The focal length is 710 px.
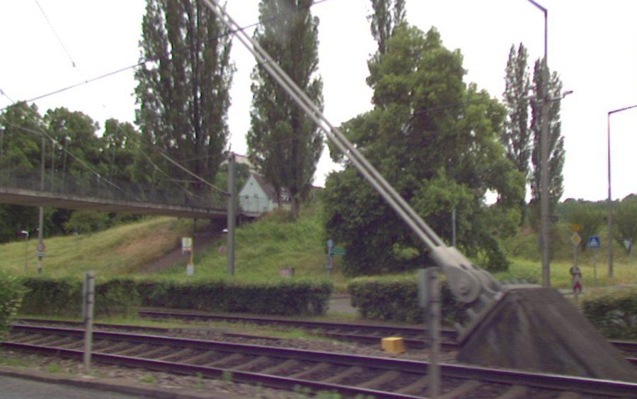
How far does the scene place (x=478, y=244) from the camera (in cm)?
4426

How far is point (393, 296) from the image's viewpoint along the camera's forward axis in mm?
18318

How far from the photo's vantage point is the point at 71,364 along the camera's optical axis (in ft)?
39.8

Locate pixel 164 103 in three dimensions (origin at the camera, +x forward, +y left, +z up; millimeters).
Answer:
(62312, 13334, 8023)

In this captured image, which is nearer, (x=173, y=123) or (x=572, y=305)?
(x=572, y=305)

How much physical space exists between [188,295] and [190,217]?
30516mm

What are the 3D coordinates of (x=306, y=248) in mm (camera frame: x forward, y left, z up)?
(49219, 816, -3339)

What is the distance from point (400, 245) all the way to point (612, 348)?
3842 centimetres

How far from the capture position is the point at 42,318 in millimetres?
19272

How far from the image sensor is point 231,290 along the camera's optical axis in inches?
887

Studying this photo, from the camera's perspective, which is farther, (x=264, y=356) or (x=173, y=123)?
(x=173, y=123)

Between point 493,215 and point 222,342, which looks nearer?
point 222,342

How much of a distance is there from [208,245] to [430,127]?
19811 millimetres

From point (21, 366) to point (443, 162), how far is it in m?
32.3

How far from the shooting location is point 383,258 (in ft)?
138

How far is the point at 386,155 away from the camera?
42.0 metres

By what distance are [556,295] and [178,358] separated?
256 inches

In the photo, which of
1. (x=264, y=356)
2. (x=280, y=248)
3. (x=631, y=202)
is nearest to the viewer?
(x=264, y=356)

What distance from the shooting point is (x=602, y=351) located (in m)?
9.53

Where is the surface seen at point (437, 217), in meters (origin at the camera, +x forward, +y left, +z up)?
(38.02, -6.45, -0.97)

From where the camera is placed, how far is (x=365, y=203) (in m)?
41.2

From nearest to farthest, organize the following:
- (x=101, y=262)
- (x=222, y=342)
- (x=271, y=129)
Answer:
1. (x=222, y=342)
2. (x=271, y=129)
3. (x=101, y=262)

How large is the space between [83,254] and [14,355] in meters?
51.2
